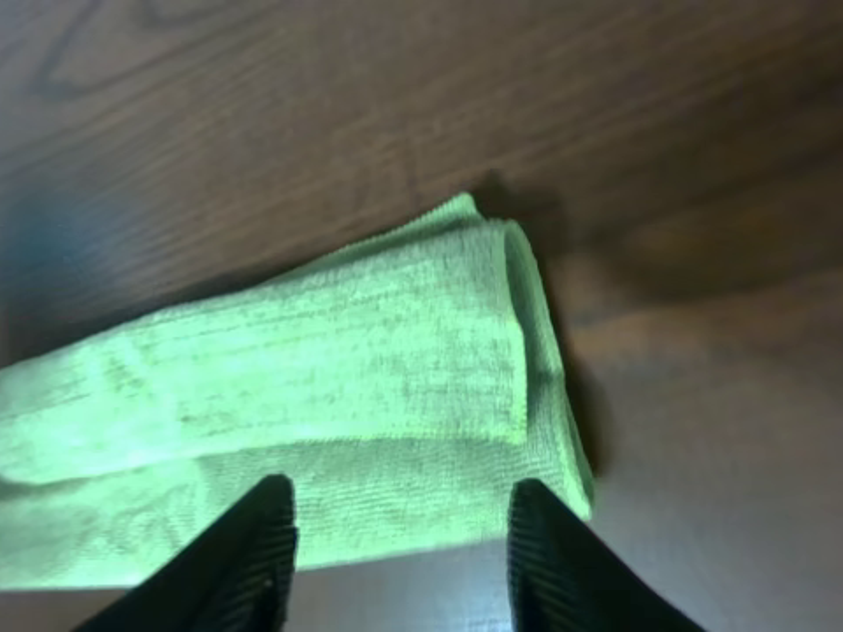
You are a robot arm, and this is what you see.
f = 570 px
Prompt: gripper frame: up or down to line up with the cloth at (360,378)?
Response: down

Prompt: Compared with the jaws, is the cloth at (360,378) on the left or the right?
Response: left

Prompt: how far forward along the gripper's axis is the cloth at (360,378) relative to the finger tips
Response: 9.4 cm

